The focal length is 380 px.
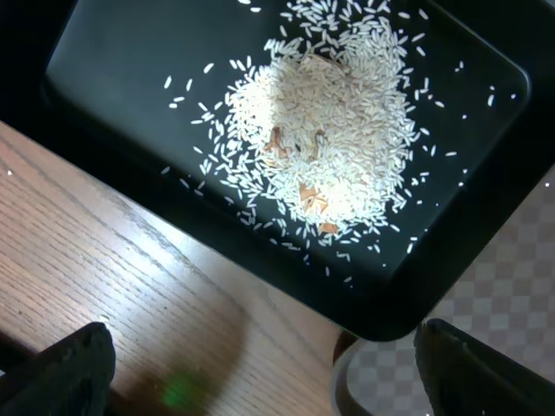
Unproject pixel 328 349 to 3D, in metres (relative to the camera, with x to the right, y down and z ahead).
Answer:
(0.036, 0.099, 0.265)

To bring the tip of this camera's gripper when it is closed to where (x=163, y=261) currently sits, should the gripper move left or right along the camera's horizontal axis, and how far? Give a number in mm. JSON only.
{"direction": "left", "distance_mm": 70}

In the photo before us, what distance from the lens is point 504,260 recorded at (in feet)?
0.811

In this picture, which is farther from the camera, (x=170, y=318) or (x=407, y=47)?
(x=170, y=318)

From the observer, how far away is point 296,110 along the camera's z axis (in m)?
0.217

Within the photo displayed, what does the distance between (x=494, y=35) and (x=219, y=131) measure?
6.39 inches

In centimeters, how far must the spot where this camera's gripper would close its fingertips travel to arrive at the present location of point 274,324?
17.0

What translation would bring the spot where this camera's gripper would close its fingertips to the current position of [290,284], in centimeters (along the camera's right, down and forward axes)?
(1.2, 1.1, 12.4)

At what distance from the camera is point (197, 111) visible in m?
0.220

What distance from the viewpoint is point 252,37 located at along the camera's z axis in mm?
211

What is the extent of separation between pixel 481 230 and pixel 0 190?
0.292m

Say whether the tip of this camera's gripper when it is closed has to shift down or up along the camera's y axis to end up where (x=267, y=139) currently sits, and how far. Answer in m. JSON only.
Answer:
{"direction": "up", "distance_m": 0.074}

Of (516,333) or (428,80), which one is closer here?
(428,80)

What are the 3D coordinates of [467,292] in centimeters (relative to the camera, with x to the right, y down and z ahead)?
(12.5, 5.6, 25.2)

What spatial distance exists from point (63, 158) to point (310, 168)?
13.4 centimetres

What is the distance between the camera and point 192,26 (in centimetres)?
20.9

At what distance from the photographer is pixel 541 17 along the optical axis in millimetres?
182

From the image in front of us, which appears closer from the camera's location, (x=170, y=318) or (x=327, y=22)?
(x=327, y=22)

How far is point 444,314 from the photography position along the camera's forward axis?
0.256 metres

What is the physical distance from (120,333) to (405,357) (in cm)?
19.9

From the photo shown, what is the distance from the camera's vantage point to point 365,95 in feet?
0.713

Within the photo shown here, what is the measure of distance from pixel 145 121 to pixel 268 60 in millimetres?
81

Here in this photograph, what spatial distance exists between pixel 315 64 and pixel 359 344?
0.596ft

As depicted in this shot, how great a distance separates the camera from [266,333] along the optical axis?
0.260 meters

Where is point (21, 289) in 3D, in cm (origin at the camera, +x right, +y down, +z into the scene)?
(-17.6, 5.6, 24.8)
